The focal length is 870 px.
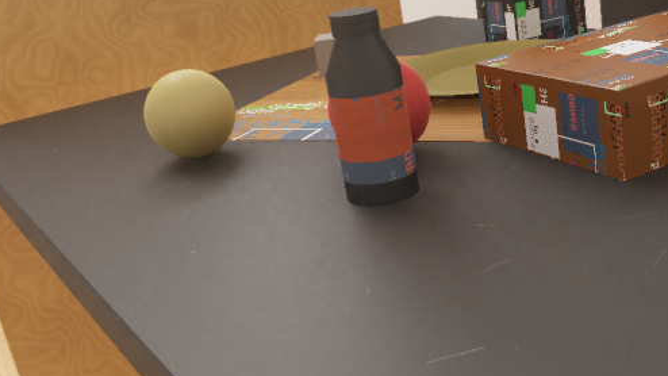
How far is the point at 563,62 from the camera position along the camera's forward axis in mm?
579

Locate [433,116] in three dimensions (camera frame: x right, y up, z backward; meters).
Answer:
(0.083, 0.060, -0.724)

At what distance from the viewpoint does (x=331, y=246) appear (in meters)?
0.50

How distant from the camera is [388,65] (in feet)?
1.74

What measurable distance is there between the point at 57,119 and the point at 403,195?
538mm

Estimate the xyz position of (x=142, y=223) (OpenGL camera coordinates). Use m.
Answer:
(-0.126, -0.024, -0.599)

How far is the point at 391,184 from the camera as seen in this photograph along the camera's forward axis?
54.7 cm

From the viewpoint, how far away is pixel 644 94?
502 mm

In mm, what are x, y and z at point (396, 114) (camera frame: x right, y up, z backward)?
(39, 46, -537)

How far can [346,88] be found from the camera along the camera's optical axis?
52.9cm

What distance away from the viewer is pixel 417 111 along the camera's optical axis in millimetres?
615

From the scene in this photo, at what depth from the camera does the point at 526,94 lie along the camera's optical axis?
1.895 feet

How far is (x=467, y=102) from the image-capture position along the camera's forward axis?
0.75 meters
